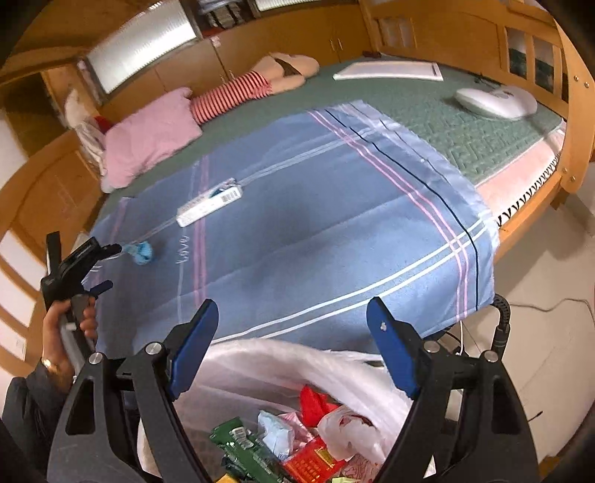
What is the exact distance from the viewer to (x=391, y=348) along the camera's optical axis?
82 millimetres

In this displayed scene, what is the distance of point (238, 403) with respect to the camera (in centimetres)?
23.0

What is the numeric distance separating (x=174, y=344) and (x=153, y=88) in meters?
1.587

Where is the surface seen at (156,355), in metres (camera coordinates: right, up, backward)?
(-0.051, -0.042, -0.065)

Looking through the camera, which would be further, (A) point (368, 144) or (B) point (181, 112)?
(B) point (181, 112)

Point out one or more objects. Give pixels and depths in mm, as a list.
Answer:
- white-lined trash bin (279, 360): 170 mm
- striped doll (242, 93): 925 mm
- pink pillow (149, 141): 777 mm
- flat white board (391, 71): 777 mm

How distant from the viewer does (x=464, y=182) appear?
0.275m

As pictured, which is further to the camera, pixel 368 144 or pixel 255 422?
pixel 368 144

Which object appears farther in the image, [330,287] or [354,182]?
[354,182]

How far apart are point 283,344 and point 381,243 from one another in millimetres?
165

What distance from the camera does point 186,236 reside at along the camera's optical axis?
0.393 m

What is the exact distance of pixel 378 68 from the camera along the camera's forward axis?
84.5cm

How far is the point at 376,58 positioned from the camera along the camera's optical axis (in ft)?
3.421

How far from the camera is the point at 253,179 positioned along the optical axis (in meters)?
0.438

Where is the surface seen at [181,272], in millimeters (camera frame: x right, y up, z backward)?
(-182, -50, -334)

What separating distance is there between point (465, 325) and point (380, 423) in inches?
20.73

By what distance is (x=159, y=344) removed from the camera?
70 mm

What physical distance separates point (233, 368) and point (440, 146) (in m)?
0.483
